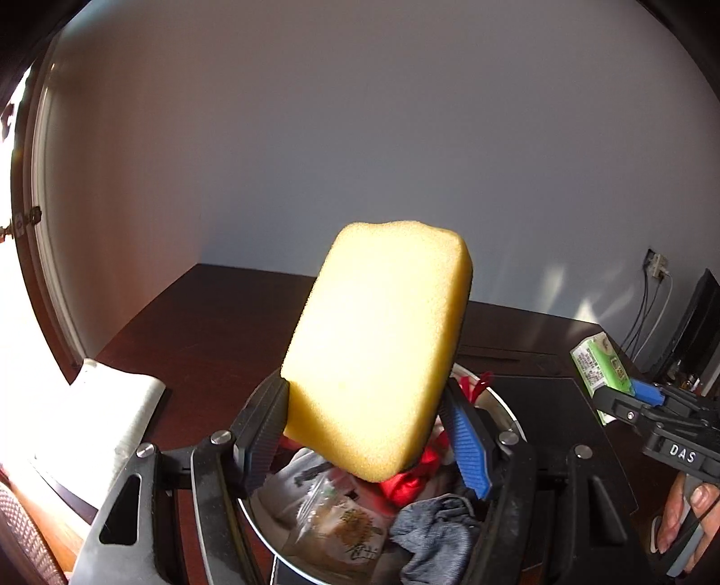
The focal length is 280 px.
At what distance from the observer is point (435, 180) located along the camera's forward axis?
0.489m

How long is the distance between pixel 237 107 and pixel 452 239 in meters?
0.566

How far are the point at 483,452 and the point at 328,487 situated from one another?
0.155m

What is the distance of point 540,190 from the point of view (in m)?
0.476

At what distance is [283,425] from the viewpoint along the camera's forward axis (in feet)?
0.333

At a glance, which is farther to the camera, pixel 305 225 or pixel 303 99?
pixel 305 225

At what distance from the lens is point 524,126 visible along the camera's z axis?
40.8 centimetres

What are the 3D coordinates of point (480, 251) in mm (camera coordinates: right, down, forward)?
(260, -127, 559)

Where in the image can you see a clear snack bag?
[345,526]

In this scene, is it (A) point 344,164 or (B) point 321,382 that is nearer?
(B) point 321,382

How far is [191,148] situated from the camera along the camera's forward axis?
0.446m

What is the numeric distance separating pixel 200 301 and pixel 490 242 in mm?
606

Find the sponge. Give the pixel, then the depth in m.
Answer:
(379, 350), 0.100 m

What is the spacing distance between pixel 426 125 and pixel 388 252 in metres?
0.472

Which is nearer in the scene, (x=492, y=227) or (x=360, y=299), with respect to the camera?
(x=360, y=299)

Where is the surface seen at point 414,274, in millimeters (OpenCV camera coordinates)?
(20, -13, 104)

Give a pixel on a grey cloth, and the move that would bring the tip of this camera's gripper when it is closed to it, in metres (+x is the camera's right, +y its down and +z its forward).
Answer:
[436, 531], offset (0.054, 0.127, 0.017)

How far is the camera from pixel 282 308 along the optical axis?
0.481 m

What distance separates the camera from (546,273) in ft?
1.887

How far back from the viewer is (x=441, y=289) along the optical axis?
99 mm
